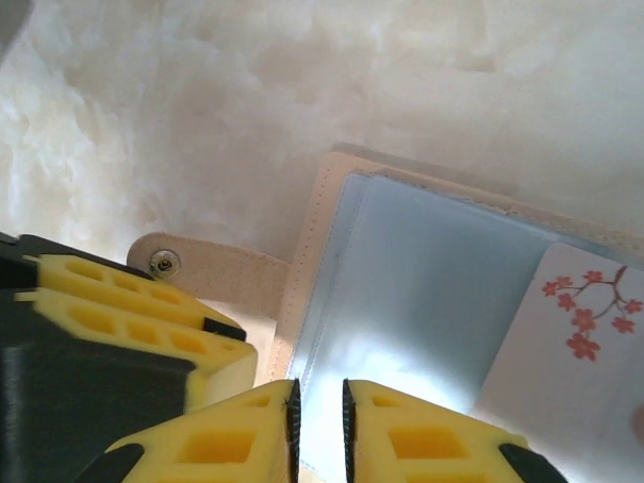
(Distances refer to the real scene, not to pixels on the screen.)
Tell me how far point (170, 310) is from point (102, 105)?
0.437ft

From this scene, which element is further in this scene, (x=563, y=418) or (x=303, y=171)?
(x=303, y=171)

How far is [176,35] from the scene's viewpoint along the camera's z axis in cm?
17.5

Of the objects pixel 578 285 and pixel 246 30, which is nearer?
pixel 578 285

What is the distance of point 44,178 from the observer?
0.756ft

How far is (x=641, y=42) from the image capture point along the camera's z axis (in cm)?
9.8

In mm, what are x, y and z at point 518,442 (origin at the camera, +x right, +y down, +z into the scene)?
(30, 31, 64)

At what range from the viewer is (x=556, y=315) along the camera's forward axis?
0.331 feet

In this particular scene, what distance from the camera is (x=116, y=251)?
0.652ft

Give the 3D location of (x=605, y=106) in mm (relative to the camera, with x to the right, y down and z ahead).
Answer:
(69, -33, 102)

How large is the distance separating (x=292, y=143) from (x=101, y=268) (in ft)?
0.242

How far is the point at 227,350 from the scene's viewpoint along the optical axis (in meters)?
0.113

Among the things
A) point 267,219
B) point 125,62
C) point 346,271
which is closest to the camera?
point 346,271

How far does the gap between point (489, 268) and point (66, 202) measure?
8.35 inches

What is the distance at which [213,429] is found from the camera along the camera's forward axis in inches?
2.75

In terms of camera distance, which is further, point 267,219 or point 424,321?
point 267,219

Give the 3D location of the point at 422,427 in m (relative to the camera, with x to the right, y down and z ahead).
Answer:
(0.017, 0.031, 0.070)

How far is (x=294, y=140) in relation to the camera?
0.147 m

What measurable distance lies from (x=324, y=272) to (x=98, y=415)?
77mm

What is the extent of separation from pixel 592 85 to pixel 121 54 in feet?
0.627

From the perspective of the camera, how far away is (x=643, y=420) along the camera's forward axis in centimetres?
9.4

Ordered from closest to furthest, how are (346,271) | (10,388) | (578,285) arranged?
(10,388) < (578,285) < (346,271)
